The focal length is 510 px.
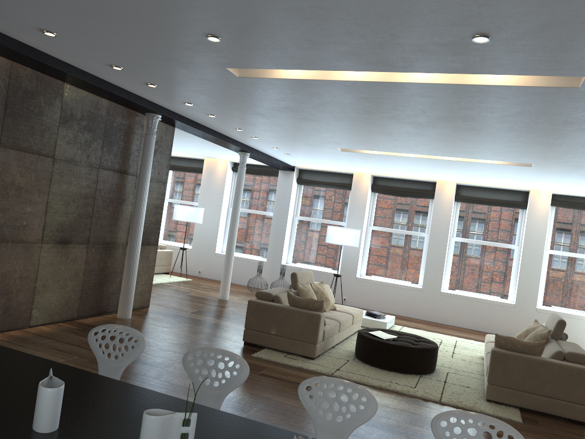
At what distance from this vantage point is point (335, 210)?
39.5ft

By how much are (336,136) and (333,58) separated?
11.1ft

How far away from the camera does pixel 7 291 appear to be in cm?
558

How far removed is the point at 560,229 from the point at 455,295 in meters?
2.50

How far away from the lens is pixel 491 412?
512 centimetres

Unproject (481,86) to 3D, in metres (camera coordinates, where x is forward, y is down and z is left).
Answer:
(4.26, -1.12, -1.59)

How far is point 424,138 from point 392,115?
1199mm

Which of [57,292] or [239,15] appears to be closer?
[239,15]

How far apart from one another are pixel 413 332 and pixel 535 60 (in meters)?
6.36

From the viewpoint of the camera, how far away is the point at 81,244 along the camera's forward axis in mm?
6525

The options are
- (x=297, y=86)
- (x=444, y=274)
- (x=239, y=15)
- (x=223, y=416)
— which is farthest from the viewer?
(x=444, y=274)

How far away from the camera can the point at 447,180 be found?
35.5ft

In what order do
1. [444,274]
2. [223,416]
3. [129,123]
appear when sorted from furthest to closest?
[444,274] → [129,123] → [223,416]

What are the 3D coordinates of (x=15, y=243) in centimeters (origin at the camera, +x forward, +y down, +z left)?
(559, 26, 306)

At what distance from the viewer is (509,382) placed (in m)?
5.42

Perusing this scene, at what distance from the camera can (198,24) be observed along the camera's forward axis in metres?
3.77

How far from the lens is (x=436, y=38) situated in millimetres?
3409

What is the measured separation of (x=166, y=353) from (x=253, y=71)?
320 centimetres

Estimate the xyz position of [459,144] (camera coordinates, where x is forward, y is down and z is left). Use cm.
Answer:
(674, -100, -222)

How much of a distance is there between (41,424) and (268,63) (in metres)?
3.43

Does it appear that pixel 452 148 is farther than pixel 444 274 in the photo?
No

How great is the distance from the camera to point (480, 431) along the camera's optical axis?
2404 millimetres

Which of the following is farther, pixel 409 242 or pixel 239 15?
pixel 409 242
